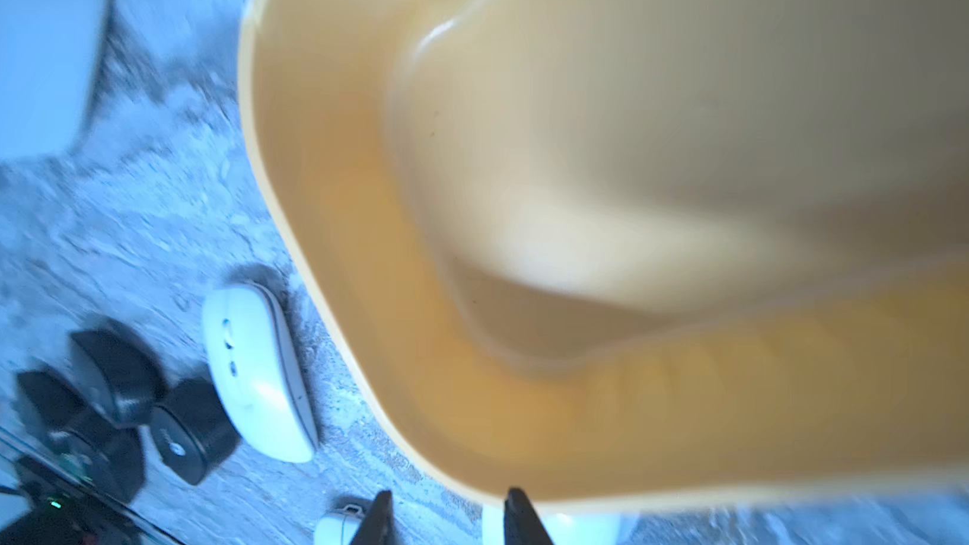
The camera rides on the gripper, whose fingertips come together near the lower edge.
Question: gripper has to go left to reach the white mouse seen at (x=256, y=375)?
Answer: yes

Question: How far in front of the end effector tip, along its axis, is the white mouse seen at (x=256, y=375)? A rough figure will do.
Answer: 11 cm

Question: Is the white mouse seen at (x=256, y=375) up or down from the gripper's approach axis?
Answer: down

